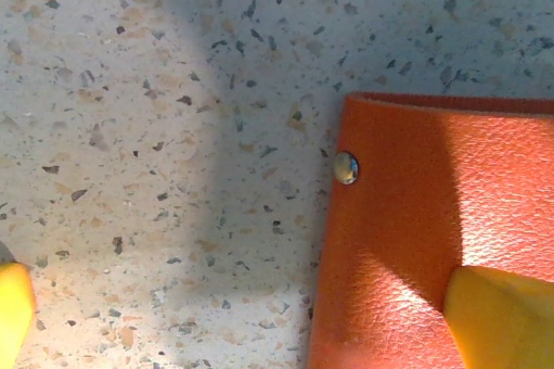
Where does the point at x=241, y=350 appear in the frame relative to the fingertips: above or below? Below.
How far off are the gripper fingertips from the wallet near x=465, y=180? 52 mm.
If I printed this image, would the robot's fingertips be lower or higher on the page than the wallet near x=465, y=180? Lower.
